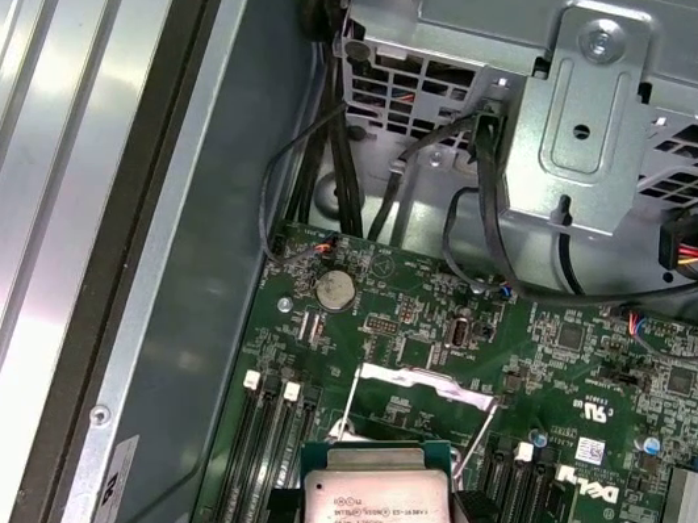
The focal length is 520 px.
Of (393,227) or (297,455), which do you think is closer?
(297,455)

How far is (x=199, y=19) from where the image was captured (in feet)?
0.437

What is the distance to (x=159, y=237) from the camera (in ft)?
0.414

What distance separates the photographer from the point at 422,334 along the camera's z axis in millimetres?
269

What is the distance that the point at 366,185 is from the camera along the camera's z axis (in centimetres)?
29.9

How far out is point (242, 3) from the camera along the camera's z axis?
135mm

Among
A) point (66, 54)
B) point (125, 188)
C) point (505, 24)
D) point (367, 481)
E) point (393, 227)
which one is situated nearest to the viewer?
point (125, 188)

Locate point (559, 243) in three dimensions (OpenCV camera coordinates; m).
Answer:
(0.112, -0.009, 0.281)

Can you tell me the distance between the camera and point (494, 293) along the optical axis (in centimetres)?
27.1

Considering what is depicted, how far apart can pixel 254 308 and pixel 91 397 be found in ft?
0.500

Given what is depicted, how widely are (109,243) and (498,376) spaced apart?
0.670ft

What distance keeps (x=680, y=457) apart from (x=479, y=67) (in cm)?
21.5

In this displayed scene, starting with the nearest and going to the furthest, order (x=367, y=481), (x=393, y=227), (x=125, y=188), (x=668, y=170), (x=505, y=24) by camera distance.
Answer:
(x=125, y=188) → (x=367, y=481) → (x=505, y=24) → (x=668, y=170) → (x=393, y=227)

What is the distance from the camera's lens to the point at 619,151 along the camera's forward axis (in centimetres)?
19.6

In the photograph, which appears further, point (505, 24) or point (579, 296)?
point (579, 296)

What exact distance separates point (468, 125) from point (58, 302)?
24.9cm

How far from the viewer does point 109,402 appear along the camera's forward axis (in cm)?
12.1

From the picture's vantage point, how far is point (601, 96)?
0.653 ft

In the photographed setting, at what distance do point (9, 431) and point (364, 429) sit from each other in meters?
0.208

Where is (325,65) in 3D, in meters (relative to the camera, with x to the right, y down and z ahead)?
(-0.013, -0.104, 0.282)

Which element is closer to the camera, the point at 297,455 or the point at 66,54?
the point at 297,455

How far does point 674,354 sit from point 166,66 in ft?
0.874

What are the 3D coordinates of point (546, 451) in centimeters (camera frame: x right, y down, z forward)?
(9.3, 8.9, 24.2)
